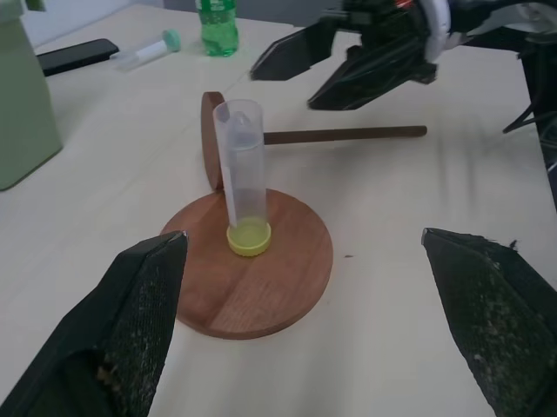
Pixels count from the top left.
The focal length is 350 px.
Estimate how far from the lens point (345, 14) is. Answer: 25.2 cm
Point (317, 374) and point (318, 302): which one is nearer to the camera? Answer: point (317, 374)
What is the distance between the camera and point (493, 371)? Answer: 6.9 cm
